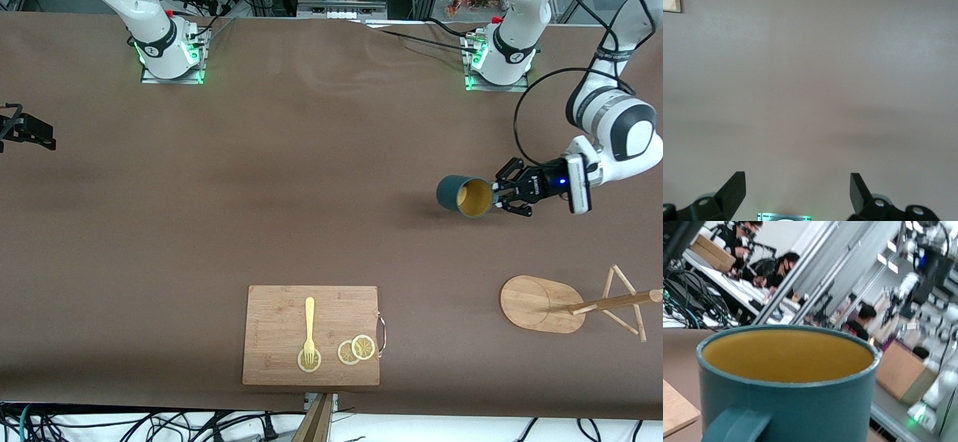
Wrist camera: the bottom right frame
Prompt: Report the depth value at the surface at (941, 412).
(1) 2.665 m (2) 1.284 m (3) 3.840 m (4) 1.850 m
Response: (1) 2.665 m

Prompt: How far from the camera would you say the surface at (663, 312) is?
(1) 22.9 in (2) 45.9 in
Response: (2) 45.9 in

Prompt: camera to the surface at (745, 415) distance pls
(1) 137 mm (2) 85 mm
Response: (1) 137 mm

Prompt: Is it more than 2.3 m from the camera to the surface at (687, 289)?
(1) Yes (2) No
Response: (2) No

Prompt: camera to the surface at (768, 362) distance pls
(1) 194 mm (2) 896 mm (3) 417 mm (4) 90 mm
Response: (1) 194 mm

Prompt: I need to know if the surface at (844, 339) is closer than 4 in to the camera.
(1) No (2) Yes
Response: (1) No

